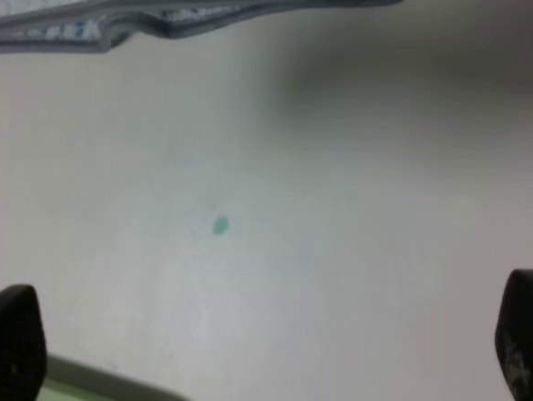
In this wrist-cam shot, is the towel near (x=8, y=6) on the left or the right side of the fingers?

left

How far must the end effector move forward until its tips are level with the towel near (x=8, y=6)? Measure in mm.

about 113 mm

